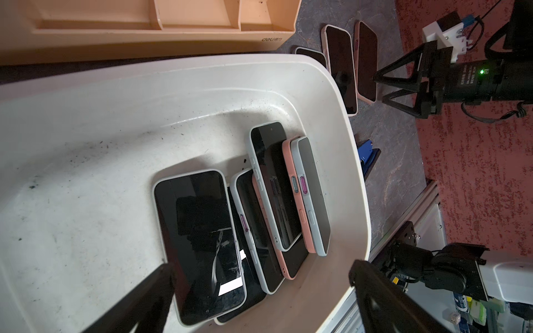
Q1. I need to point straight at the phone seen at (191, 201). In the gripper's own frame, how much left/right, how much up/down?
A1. Left 7.7 centimeters, down 3.4 centimeters

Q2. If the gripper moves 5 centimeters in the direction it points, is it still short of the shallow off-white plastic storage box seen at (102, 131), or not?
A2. Yes

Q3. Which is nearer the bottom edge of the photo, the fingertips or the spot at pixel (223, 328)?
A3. The spot at pixel (223, 328)

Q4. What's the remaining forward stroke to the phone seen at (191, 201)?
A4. ~9.8 centimeters

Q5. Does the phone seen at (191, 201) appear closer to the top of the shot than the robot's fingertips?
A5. Yes

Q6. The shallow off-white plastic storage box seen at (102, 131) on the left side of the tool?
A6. Yes

